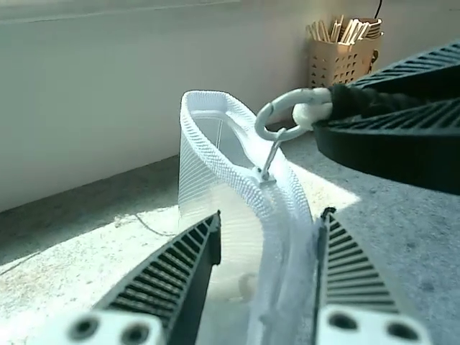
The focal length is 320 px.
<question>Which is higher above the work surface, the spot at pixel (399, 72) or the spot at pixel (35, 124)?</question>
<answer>It's the spot at pixel (399, 72).</answer>
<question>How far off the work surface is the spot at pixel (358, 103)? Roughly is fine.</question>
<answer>Its height is 24 centimetres.</answer>
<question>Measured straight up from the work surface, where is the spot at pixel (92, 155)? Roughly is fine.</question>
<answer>It's 4 centimetres up.</answer>
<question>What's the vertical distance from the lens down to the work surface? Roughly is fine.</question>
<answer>The camera is at 28 centimetres.</answer>
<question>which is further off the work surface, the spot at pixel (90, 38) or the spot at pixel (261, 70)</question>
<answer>It's the spot at pixel (90, 38).</answer>
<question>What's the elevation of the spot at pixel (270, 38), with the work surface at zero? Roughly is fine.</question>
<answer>Its height is 17 centimetres.</answer>
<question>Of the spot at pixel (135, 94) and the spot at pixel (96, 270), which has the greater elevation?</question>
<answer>The spot at pixel (135, 94) is higher.</answer>
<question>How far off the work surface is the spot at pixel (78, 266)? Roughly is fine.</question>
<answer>Its height is 0 centimetres.</answer>
